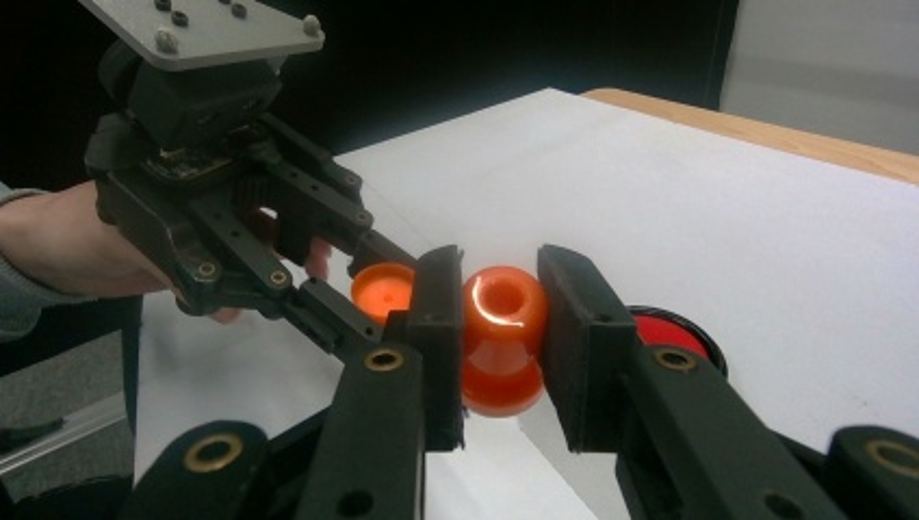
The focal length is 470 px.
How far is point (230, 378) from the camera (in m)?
0.262
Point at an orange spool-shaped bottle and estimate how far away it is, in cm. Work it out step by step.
Position in the image: (501, 336)
Edges: (502, 415), (507, 268)
Apparent size = sqrt((507 - 502)**2 + (415 - 268)**2) = 147 px
Actual size ~ 3.1 cm
Depth = focal length * actual size / apparent size = 470 * 3.1 / 147 = 9.9 cm
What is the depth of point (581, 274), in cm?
9.2
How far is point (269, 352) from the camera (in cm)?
27.6
